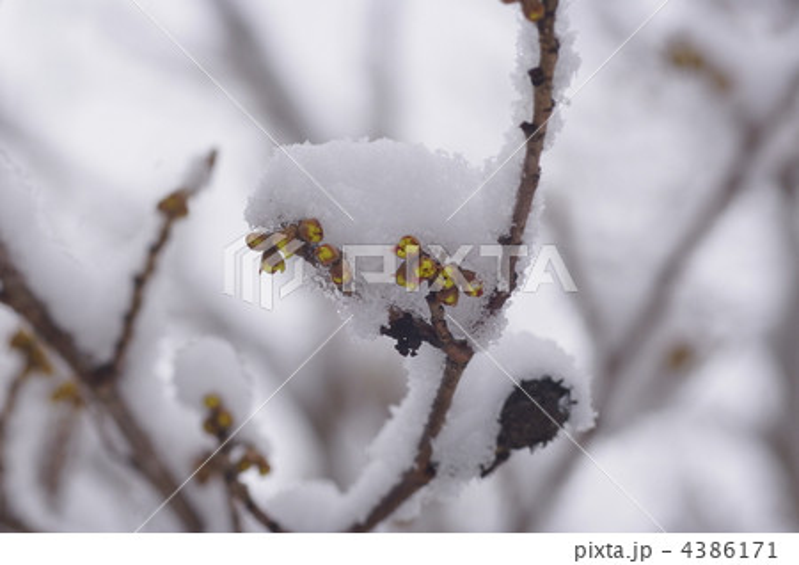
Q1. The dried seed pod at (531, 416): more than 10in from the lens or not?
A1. No.

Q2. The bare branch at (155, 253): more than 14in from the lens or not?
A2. No.

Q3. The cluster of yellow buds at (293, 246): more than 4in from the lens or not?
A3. Yes.

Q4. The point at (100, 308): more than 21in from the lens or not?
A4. No.

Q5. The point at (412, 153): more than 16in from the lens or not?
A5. No.

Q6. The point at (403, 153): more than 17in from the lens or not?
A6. No.

